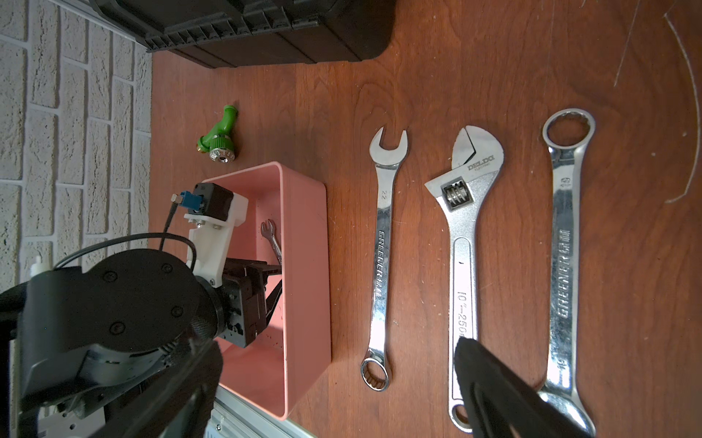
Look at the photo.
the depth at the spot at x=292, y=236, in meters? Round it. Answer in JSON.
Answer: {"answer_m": 0.24}
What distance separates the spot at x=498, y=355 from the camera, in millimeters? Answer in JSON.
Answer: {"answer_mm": 203}
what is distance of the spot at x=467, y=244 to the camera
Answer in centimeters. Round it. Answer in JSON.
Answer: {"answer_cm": 21}
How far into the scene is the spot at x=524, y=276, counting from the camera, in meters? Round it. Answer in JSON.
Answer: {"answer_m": 0.19}
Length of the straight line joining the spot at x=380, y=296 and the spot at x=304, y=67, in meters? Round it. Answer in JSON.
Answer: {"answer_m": 0.29}
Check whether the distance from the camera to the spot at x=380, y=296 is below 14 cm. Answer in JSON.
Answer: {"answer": false}
